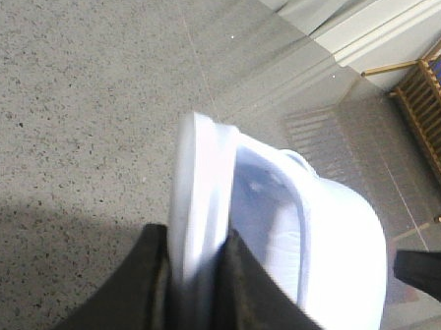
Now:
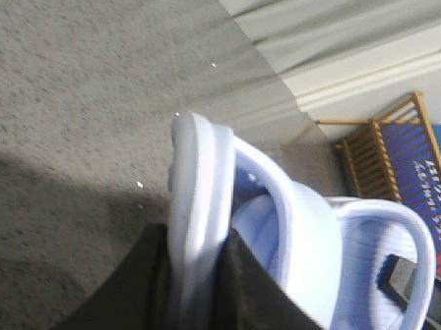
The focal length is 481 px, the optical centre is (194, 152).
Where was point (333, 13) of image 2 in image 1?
out of view
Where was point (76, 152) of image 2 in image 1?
[116, 127]
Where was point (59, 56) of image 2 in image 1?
[88, 54]
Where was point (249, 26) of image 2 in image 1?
out of view
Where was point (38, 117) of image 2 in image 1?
[80, 103]
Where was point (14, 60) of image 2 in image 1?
[52, 63]
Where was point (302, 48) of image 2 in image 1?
[325, 4]
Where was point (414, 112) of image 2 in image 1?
out of view
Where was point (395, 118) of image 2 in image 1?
out of view
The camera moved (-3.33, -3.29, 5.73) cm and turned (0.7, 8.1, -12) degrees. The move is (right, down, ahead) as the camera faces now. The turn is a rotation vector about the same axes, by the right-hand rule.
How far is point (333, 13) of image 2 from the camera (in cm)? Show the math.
In image 1: out of view, so can't triangulate
Depth ≈ 83.3 cm
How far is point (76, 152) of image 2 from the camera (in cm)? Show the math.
In image 1: (116, 127)
Lens distortion: small
Corrected for the turn = (116, 127) rotated by (-0.7, -8.1, 12) degrees = (51, 109)
Shift in y = 109 - 152 = -43 px
Pixels from centre = 109 - 152 = -43 px
Depth = (focal length · move down - pixels from centre · move ahead) / shift = (481 · (-3.29) - (-43) · 5.73) / (-43) = (-1582.49 - (-246.39)) / (-43) = -1336.1 / (-43) = 31.1 cm
